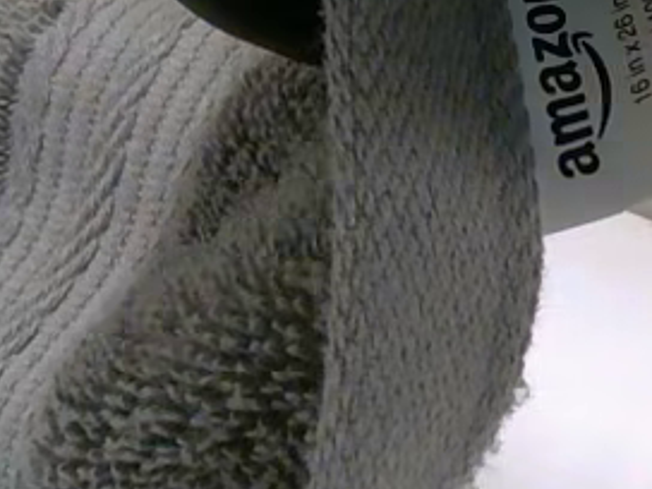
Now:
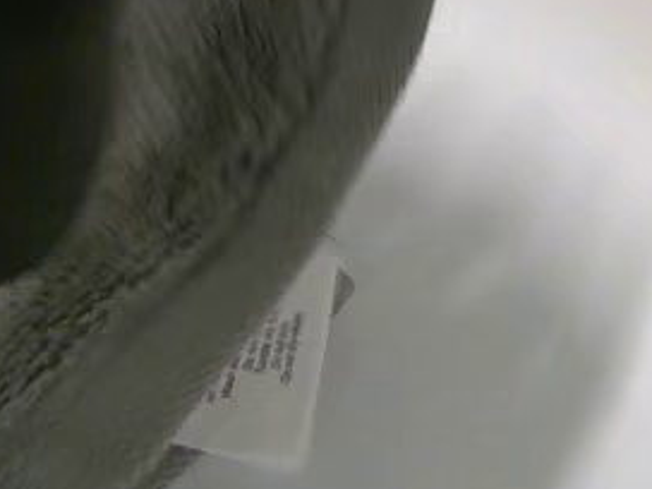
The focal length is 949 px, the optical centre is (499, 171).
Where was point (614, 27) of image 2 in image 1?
out of view
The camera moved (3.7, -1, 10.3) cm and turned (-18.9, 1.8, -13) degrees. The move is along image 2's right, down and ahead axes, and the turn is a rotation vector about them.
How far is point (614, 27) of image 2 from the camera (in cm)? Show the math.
Same point in image 1: out of view, so can't triangulate
Depth ~ 42.0 cm
